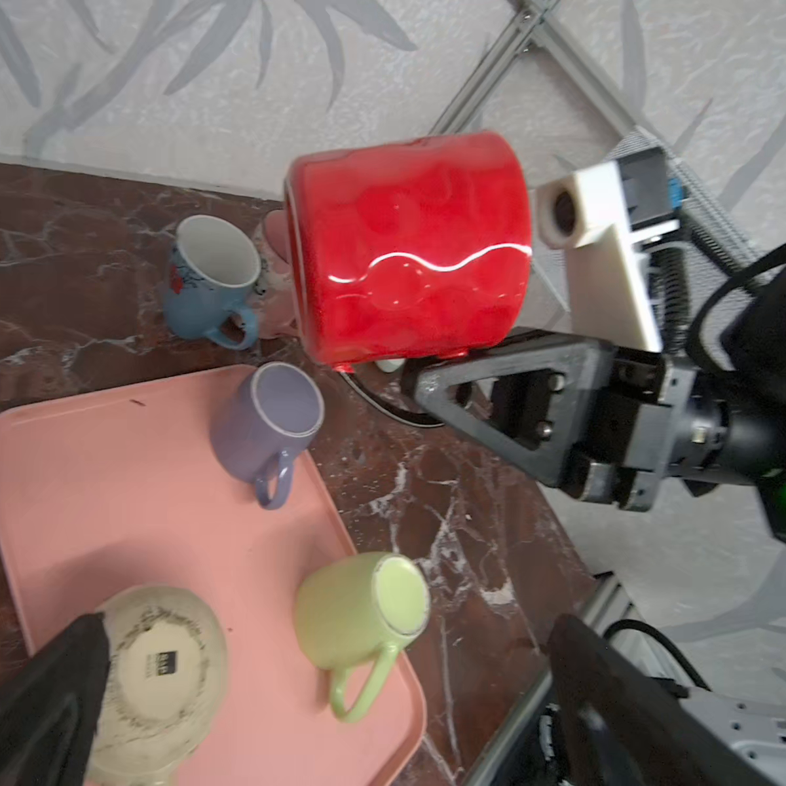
From the camera's view, which side of the purple mug seen at [268, 421] should you push, right or left, to slide it toward the red mug seen at [408, 217]?
Options: right | left
Answer: left
If a second camera were placed far out along the first camera's view direction, facing back at it, which object would it see as closer, the purple mug seen at [268, 421] or the red mug seen at [408, 217]?
Options: the red mug | the purple mug
Answer: the purple mug
Would the red mug seen at [408, 217] lead if the green mug seen at [359, 615] and the red mug seen at [408, 217] got reeled in toward the camera together?
Options: yes | no
Answer: yes
With pixel columns counted from the left edge, is the centre column minus the purple mug seen at [268, 421]'s column positive or negative?
Options: negative | positive
Answer: positive
